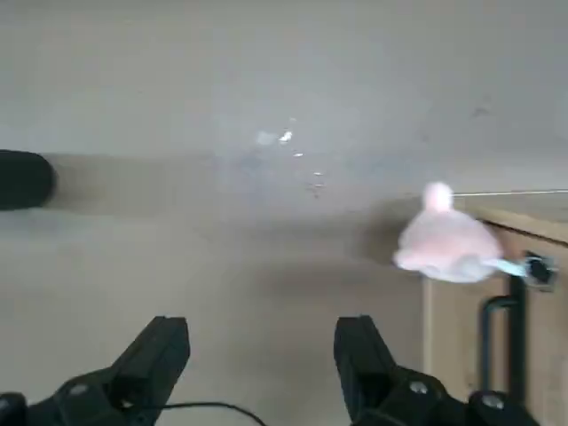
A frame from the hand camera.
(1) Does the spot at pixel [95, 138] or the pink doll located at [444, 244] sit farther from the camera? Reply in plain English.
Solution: The spot at pixel [95, 138] lies farther out.
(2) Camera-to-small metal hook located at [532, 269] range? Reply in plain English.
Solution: Close to 29.8cm.
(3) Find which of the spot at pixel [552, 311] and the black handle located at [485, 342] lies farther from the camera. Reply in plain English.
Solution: The black handle located at [485, 342] is the farther one.
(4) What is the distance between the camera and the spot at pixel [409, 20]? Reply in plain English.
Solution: Close to 51.7cm.
